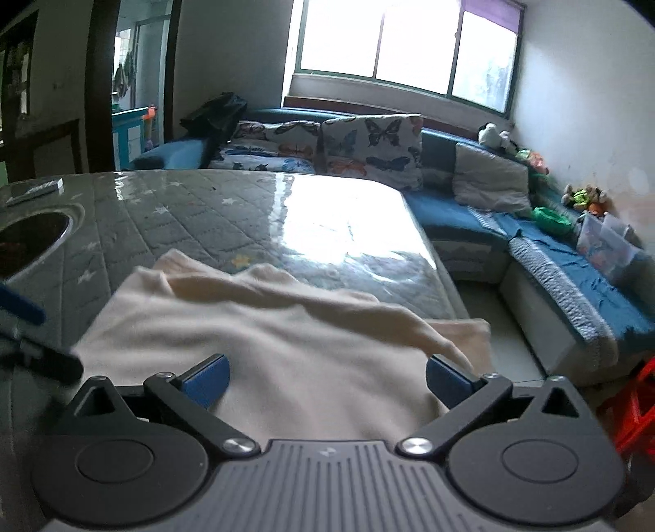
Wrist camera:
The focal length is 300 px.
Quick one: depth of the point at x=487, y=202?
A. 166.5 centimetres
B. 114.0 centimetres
A. 166.5 centimetres
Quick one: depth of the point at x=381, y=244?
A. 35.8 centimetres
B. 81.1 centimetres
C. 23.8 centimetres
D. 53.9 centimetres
A. 35.8 centimetres
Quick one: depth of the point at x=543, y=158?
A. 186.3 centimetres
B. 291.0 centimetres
A. 186.3 centimetres
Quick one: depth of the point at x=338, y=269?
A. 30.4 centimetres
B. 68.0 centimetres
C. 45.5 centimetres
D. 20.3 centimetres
A. 30.4 centimetres
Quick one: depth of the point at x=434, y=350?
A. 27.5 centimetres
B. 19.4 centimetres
B. 19.4 centimetres
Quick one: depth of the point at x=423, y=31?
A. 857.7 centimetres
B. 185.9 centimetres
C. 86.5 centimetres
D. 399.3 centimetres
B. 185.9 centimetres
